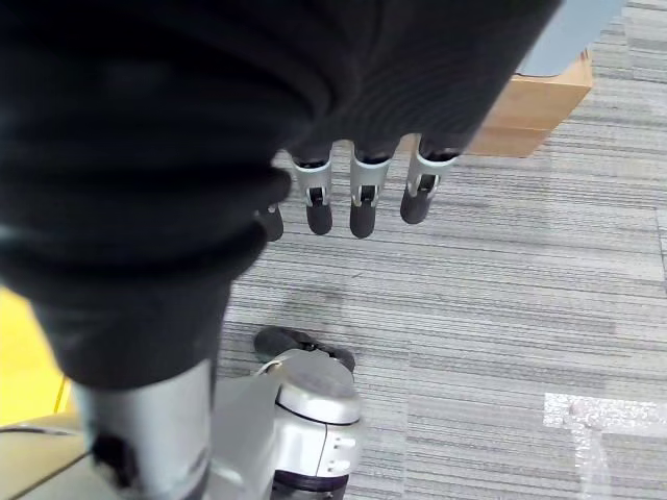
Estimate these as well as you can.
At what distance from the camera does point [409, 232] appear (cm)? The camera is 63.4 cm from point [409, 232].
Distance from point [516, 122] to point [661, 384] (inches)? It comes to 20.2 in.
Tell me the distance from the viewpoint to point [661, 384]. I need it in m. The camera is 0.555 m from point [661, 384].
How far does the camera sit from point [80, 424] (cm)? About 11.6 cm.
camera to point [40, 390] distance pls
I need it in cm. Estimated at 39.0 cm.
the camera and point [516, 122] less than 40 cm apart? no
